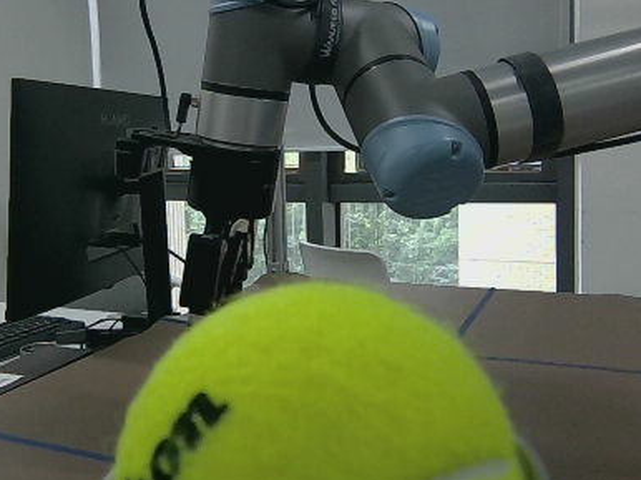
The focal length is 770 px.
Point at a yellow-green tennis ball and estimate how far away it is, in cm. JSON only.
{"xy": [319, 434], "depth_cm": 14.7}
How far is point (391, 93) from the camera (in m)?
0.55
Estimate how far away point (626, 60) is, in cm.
52.6
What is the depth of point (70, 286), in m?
1.11
